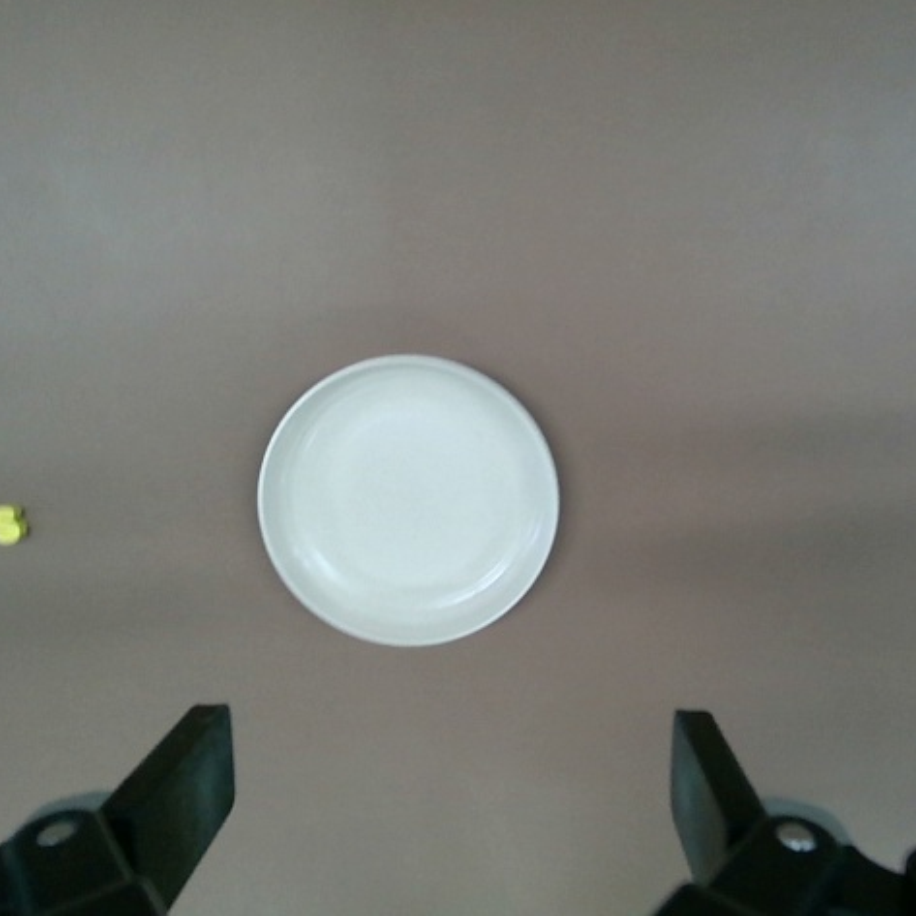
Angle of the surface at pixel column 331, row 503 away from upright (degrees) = 83°
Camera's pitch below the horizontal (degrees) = 77°
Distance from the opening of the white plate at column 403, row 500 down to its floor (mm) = 17 mm
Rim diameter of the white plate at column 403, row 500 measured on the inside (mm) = 190 mm
